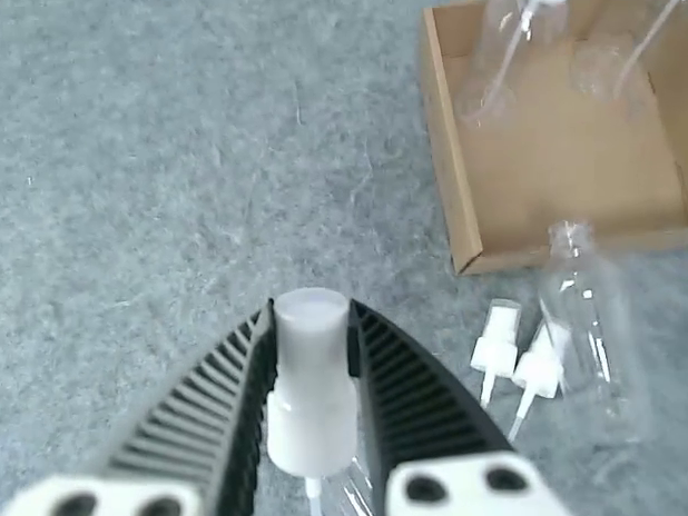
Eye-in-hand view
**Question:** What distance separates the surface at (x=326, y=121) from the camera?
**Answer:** 37cm

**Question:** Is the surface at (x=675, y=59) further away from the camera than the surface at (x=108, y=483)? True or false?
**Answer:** true

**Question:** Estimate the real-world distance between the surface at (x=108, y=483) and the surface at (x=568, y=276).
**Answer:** 27cm

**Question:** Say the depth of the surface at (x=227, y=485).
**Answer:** 8cm

